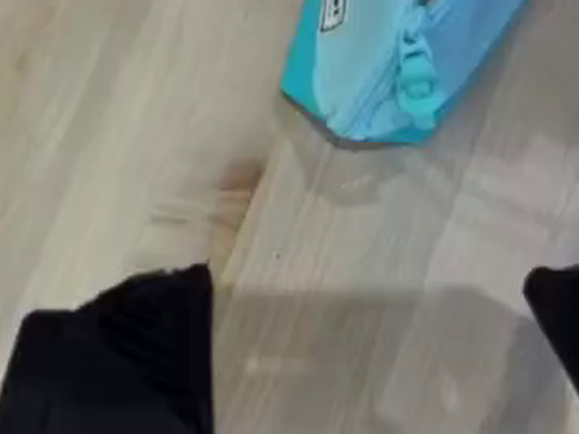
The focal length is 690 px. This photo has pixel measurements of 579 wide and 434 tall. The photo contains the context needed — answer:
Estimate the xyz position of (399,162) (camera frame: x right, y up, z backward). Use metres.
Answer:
(0.053, 0.027, -0.348)

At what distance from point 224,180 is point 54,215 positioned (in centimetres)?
9.1

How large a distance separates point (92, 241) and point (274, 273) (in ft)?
0.31

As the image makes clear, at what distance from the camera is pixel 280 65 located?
360mm

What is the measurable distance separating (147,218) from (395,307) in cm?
13.0

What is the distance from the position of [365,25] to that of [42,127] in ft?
0.58

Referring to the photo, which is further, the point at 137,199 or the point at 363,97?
the point at 137,199

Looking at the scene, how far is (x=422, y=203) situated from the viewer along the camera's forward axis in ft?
1.13

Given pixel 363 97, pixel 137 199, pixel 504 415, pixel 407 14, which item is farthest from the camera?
pixel 137 199

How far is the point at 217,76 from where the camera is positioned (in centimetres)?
36.0

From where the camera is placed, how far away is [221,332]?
33.3 centimetres

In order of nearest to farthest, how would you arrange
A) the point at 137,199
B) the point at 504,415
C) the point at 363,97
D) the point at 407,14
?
the point at 407,14
the point at 363,97
the point at 504,415
the point at 137,199

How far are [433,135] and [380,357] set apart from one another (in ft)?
0.37

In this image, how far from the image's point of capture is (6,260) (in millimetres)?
343

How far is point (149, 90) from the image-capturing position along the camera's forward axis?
35.9cm

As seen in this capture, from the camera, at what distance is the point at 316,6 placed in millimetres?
330

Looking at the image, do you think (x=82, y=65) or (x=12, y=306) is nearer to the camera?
(x=12, y=306)

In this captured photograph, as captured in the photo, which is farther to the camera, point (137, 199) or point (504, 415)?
point (137, 199)

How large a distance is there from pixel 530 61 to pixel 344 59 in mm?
108

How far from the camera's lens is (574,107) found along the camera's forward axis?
1.154 ft

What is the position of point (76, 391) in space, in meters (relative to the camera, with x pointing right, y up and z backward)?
(-0.042, -0.035, -0.134)

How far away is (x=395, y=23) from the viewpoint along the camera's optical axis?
27.3 cm

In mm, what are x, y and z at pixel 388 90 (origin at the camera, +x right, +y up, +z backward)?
(40, 52, -293)
